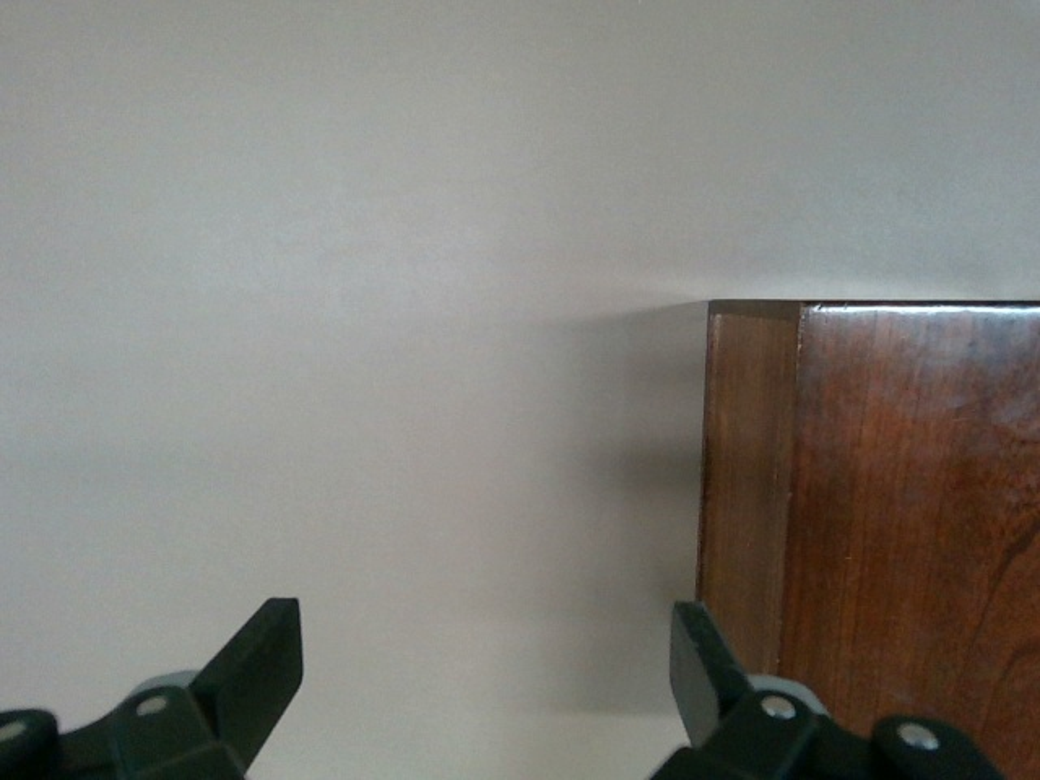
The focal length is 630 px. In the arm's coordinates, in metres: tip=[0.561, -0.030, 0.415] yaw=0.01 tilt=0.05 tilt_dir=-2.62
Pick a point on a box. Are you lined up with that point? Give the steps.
Box: pixel (876, 519)
Where the gripper would land: (535, 412)
Offset right in the image ≈ 0.210 m
Offset up in the image ≈ -0.038 m
Image right, in the arm's axes = (cos(yaw), sin(yaw)) = (cos(0.01), sin(0.01)) = (1.000, 0.010)
Image up, in the arm's axes = (-sin(yaw), cos(yaw)) = (-0.010, 1.000)
Move = offset right × image right + offset up × image up = 0.210 × (1.000, 0.010) + (-0.038) × (-0.010, 1.000) = (0.210, -0.036) m
New position = tip + move = (0.561, -0.030) + (0.210, -0.036) = (0.771, -0.066) m
Length of the move = √(0.210² + (-0.036)²) = 0.213 m
Lined up (within 0.02 m)? 0.213 ≥ 0.02, so no
